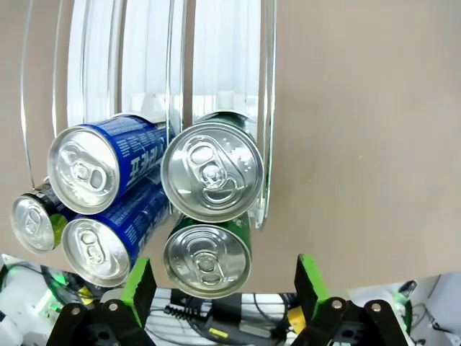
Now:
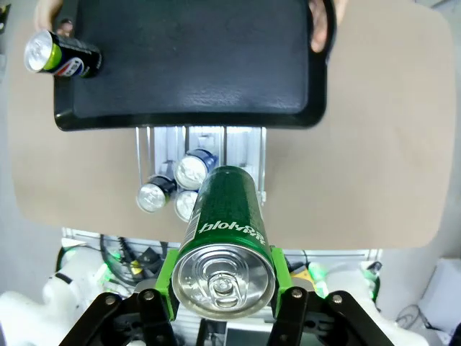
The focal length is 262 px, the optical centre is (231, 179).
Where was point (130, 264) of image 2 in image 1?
[79, 292]
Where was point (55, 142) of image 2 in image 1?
out of view
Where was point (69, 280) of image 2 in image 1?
[3, 315]
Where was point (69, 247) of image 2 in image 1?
[11, 265]
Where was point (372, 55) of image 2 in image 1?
out of view
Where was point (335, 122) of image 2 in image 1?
[390, 73]
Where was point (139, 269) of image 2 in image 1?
[91, 299]
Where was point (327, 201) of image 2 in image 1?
[374, 213]
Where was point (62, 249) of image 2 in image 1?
[4, 266]
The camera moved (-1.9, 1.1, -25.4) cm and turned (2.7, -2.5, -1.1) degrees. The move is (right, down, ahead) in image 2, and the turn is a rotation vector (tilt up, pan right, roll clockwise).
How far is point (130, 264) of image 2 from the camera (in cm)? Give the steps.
Match in image 1: (79, 292)
Lens distortion: too large to triangulate
Depth ~ 74.4 cm
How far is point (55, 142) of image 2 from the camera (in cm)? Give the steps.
Match in image 1: out of view, so can't triangulate
Depth ~ 54.3 cm
